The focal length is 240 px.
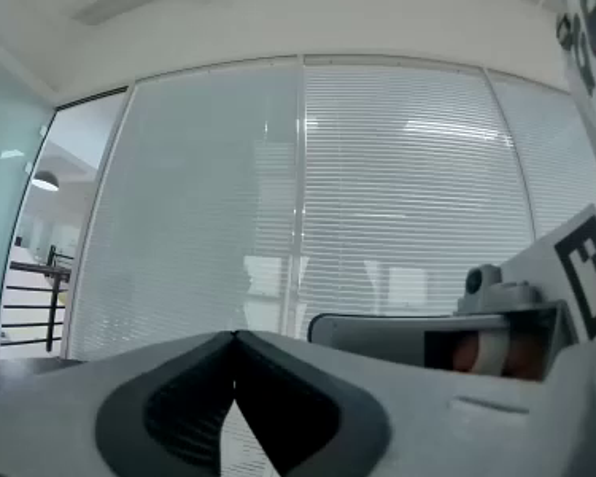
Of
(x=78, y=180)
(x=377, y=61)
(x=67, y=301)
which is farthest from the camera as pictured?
(x=78, y=180)

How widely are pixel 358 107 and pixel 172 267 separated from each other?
1.172m

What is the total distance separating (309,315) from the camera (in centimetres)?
91.6

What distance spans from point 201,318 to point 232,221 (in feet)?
1.424

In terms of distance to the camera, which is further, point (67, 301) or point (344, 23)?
point (344, 23)

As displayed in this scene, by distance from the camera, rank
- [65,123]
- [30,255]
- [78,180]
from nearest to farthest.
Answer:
[65,123] < [30,255] < [78,180]

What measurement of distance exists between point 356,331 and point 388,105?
1.284 meters

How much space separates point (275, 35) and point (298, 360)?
169.3 centimetres

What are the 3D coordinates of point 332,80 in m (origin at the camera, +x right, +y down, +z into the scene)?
(0.222, -0.830, 1.147)

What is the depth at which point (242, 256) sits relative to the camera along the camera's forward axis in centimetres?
96.6

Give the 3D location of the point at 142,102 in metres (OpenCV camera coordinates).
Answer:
(-0.950, -0.871, 1.154)

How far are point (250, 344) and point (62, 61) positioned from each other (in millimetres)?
2859

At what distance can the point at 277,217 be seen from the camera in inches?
39.38

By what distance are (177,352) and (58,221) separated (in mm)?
3223

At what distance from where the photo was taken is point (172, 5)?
1382mm

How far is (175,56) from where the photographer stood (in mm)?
1201

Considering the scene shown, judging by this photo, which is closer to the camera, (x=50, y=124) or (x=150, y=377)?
(x=150, y=377)

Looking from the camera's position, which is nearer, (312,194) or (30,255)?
(312,194)

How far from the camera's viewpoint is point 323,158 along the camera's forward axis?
1.050m

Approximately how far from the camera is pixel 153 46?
1241 millimetres

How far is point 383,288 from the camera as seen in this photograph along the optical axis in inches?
36.91

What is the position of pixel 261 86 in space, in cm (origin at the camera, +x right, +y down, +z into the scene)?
(-16.6, -82.7, 114.8)

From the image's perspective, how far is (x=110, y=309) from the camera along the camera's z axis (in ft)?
2.964
